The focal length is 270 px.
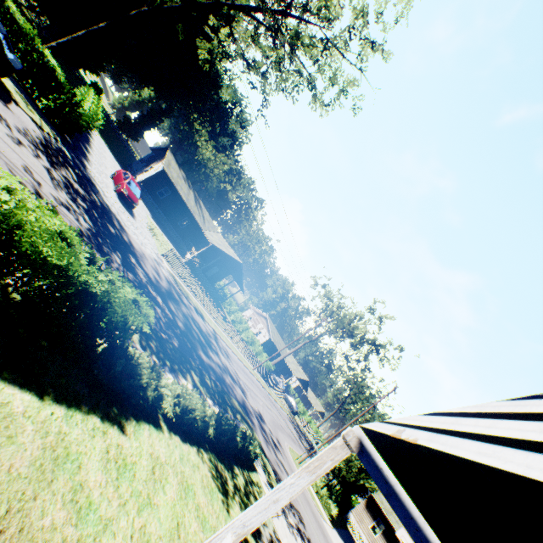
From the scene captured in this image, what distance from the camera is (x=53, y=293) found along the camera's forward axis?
5078 mm

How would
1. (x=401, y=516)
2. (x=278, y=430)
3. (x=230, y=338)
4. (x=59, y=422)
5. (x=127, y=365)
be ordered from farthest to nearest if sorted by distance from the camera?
(x=230, y=338) → (x=278, y=430) → (x=127, y=365) → (x=59, y=422) → (x=401, y=516)

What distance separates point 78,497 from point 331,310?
46961 millimetres

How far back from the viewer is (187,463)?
799 cm

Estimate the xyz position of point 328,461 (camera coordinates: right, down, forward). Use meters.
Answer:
(0.88, 2.94, 4.19)

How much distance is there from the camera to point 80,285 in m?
5.22

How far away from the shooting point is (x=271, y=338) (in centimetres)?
5812

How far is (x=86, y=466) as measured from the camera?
4.89 m

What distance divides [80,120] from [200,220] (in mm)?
23707

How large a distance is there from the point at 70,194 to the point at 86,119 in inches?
321

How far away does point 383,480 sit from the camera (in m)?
4.09

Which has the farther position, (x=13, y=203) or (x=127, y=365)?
(x=127, y=365)

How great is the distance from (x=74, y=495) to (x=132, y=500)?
1441mm

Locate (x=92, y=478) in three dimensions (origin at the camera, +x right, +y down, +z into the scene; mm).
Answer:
(-3201, 3701, 4844)

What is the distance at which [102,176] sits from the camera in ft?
67.5

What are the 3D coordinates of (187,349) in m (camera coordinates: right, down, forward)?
(-4.56, 4.20, 14.68)

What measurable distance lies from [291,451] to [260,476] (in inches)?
568

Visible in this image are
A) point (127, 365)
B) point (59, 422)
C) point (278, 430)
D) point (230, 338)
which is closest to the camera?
point (59, 422)

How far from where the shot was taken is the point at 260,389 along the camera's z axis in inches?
1232

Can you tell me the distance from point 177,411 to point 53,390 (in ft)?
13.3

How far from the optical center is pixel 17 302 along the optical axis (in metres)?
4.97

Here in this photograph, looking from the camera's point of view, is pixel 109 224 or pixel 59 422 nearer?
pixel 59 422
